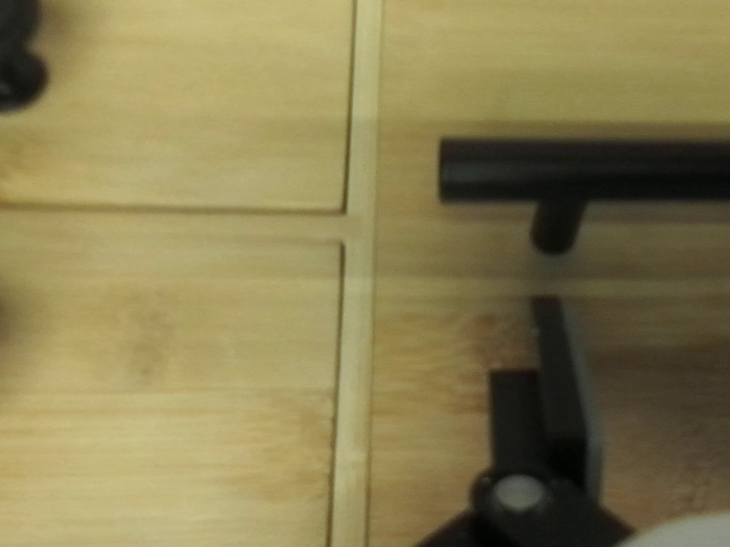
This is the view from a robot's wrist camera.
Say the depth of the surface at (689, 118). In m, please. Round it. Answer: 0.19
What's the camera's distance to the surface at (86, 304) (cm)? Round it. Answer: 18
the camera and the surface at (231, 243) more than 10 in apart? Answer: No.
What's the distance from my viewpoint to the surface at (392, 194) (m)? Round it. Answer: 0.19
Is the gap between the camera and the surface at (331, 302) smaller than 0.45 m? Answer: Yes.
